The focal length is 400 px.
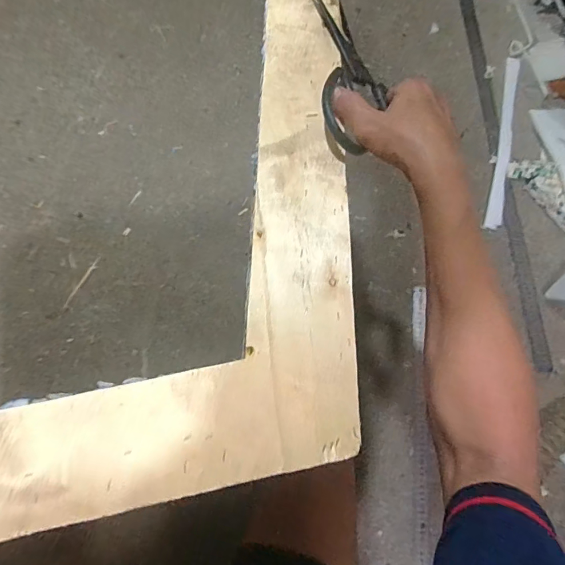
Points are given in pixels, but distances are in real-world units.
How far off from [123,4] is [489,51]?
102.3 cm

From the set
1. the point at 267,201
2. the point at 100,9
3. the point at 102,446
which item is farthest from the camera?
the point at 100,9

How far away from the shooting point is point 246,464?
0.283 metres

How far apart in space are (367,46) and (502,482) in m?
1.105

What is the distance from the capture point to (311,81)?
1.269ft

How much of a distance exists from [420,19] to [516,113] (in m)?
0.394

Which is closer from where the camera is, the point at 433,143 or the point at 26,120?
the point at 433,143

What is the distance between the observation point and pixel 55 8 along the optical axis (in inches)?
41.95

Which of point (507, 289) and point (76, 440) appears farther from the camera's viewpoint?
point (507, 289)

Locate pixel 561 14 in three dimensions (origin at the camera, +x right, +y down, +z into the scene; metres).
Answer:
(0.798, -0.767, 1.123)

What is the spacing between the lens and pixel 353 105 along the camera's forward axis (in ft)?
1.147

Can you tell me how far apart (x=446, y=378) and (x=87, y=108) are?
1.009 meters

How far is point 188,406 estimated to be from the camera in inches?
11.42

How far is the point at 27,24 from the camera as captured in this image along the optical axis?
104.6cm

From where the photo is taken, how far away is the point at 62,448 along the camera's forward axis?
0.278 m

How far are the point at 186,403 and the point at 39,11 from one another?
1273 mm

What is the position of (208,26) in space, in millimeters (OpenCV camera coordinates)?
(-202, -702, 1064)

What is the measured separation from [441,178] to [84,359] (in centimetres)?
71.0

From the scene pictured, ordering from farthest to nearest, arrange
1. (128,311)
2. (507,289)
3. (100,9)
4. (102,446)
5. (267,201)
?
1. (100,9)
2. (507,289)
3. (128,311)
4. (267,201)
5. (102,446)

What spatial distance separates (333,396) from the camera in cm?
30.0

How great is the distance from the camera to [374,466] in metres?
0.757

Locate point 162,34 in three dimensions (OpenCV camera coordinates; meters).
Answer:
(-0.326, -0.673, 1.052)

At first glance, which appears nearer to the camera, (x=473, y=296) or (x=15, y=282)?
(x=473, y=296)
